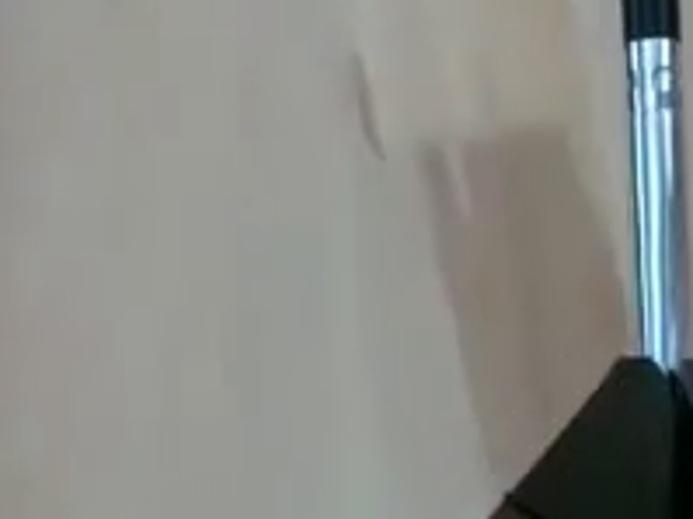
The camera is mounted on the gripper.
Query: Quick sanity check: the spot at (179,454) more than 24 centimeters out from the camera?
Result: No
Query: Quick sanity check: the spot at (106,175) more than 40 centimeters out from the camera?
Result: No
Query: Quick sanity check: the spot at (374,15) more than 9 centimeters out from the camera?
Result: Yes
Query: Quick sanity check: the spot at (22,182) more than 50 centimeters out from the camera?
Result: No
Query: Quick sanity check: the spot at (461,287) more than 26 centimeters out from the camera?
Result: No
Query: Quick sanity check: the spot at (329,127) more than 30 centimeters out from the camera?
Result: No
